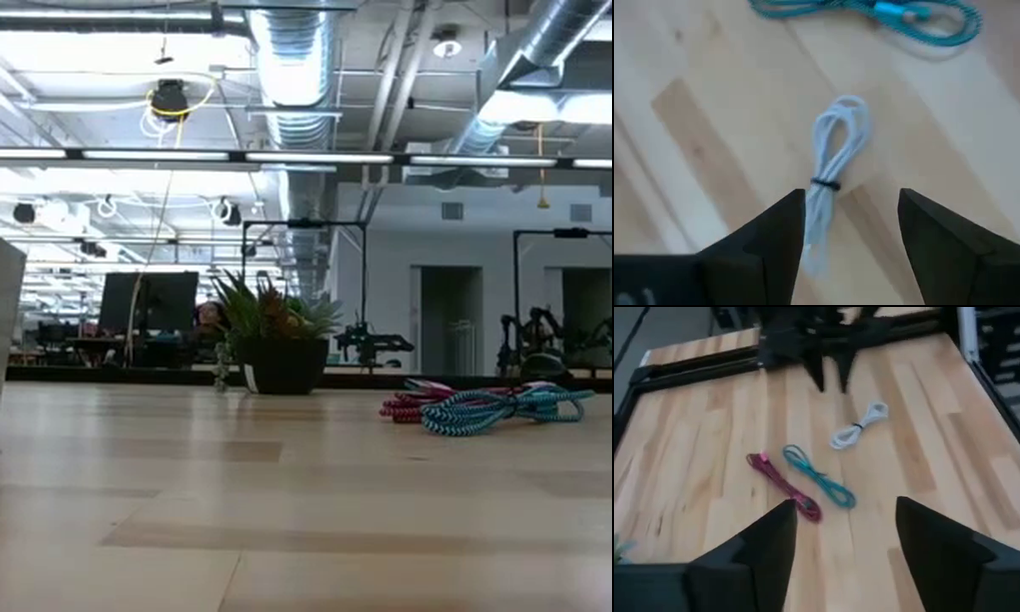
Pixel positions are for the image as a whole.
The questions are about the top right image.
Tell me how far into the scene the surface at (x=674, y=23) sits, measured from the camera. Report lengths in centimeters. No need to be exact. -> about 23 centimeters
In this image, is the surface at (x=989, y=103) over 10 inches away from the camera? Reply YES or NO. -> NO
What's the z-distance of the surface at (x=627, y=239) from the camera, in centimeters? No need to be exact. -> about 26 centimeters
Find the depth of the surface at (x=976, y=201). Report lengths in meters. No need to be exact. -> about 0.17 meters
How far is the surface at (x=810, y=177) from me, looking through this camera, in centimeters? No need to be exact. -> about 20 centimeters
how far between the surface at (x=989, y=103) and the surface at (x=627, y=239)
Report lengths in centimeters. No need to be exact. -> about 32 centimeters
